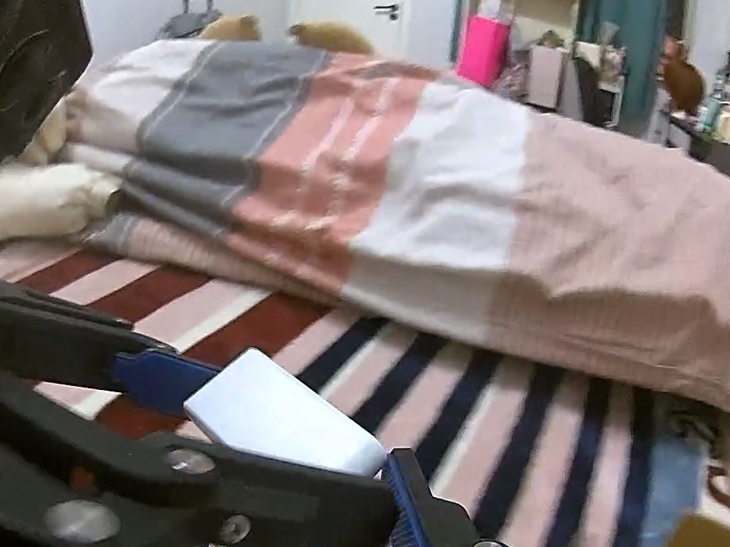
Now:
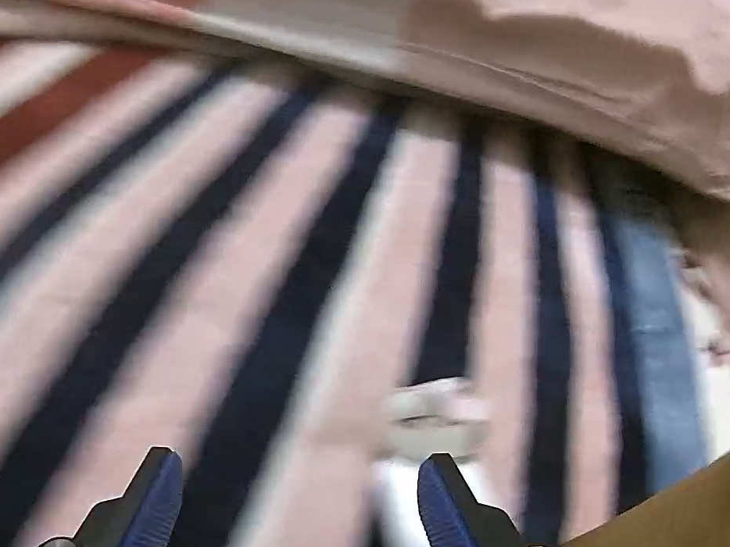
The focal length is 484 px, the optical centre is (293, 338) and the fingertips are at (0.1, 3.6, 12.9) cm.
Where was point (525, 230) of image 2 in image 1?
[562, 465]
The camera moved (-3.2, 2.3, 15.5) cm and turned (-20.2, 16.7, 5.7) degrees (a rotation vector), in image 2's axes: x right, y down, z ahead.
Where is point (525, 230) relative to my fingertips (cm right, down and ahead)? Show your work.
Match in image 1: (562, 465)
Lens distortion: too large to triangulate
Estimated depth ≈ 30.0 cm
Right of the camera ≈ 16.0 cm
Down from the camera ≈ -7.5 cm
Offset = (right, down, depth) - fingertips = (16.0, -7.5, 30.0) - (0.1, 3.6, 12.9) = (15.9, -11.1, 17.1) cm
Between the fingers? no
